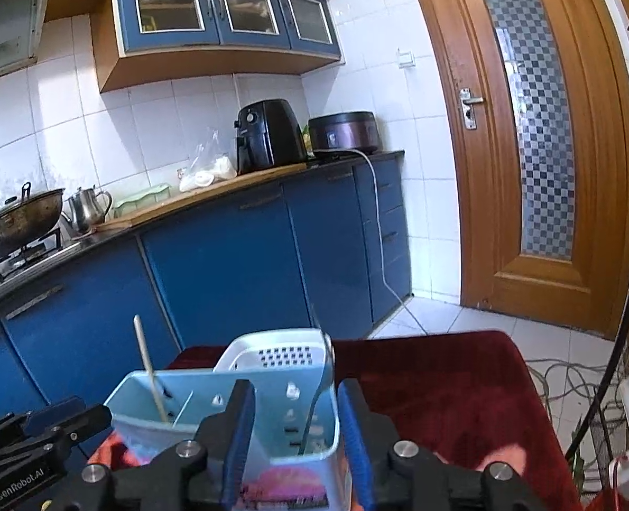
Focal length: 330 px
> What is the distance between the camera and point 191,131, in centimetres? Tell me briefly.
The z-distance from the camera to point 191,131 is 124.1 cm.
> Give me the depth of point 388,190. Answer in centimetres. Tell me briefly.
Along the camera's viewing axis, point 388,190 is 144.7 cm out.
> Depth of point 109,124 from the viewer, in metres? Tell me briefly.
Seen from the camera, point 109,124 lies at a depth of 0.978 m.
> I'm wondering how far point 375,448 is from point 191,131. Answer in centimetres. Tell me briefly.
The 3D distance between point 191,131 and point 375,448 comes to 141.2 cm.
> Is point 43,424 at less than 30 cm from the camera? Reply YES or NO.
YES.
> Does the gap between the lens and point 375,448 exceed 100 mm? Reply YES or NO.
NO.
